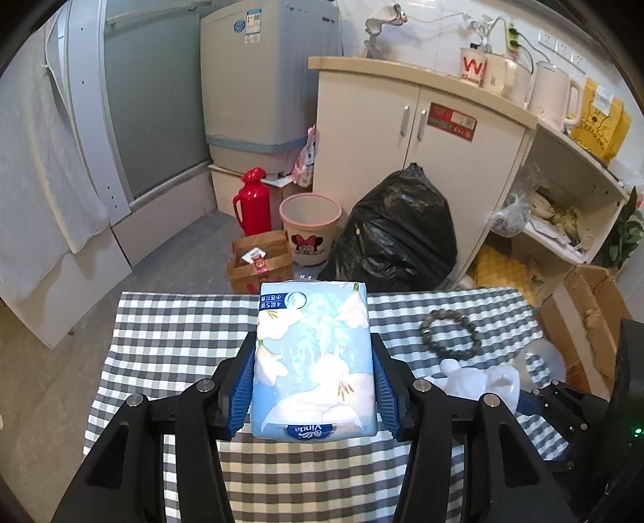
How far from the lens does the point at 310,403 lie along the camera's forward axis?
0.089 metres

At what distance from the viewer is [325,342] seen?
0.339ft

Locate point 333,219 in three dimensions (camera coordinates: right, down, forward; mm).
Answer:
(76, -208, 890)

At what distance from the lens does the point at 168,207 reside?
1.050 m

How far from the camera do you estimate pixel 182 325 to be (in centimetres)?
24.3

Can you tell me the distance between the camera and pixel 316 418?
0.085 metres

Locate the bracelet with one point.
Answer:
[451, 334]

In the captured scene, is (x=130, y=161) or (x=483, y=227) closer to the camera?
(x=483, y=227)

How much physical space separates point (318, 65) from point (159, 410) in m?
0.944

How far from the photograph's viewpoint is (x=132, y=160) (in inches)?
30.38

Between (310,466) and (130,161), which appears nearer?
(310,466)

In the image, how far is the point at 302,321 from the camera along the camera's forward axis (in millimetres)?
108

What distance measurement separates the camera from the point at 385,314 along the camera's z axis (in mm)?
276

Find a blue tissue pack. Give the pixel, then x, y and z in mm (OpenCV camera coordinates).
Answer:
(313, 362), at (0, 36, 98)

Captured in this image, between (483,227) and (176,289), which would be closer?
(483,227)

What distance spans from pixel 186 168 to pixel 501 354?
134.8 centimetres

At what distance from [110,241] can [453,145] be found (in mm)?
1345

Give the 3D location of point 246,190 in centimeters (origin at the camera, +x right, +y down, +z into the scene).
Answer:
(-24.8, -32.5, 87.8)

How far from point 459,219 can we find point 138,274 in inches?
53.54

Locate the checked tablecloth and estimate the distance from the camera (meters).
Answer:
[169,346], 0.228 meters

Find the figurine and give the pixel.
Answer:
(479, 382)
